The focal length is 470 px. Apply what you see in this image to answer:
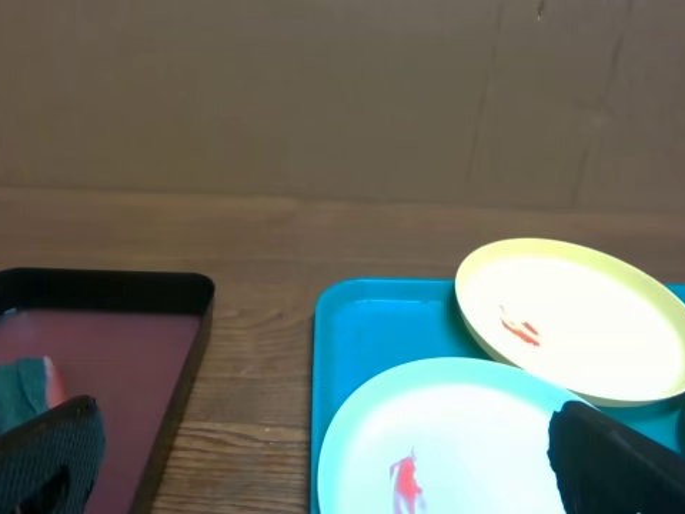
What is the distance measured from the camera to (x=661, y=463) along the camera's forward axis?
0.223 feet

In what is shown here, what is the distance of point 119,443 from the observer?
0.277 meters

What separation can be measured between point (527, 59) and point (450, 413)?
1.434 feet

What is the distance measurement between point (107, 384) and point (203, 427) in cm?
8.0

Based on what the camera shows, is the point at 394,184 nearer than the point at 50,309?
No

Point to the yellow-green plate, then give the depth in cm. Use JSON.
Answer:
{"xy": [584, 317], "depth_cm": 39.9}

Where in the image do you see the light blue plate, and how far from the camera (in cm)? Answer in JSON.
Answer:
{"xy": [455, 437], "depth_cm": 29.3}

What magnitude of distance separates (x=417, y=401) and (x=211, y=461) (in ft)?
0.445

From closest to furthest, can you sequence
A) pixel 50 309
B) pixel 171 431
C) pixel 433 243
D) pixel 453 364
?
pixel 171 431
pixel 453 364
pixel 50 309
pixel 433 243

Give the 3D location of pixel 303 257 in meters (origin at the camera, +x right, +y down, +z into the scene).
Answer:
(-0.042, 0.001, 0.488)

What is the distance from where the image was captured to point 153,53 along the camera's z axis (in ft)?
1.817

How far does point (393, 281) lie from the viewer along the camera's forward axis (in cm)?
42.5

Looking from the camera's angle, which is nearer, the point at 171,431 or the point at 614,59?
the point at 171,431

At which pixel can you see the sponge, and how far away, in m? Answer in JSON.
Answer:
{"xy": [6, 393], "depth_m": 0.268}

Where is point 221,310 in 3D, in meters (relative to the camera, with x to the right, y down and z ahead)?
(-0.106, 0.047, 0.402)

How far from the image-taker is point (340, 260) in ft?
1.593

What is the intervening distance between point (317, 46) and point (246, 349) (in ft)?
1.226

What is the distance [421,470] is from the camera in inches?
10.72

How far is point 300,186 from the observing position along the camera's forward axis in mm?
630

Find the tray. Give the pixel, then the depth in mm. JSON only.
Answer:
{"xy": [368, 321], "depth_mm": 393}

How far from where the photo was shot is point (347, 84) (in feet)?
1.858
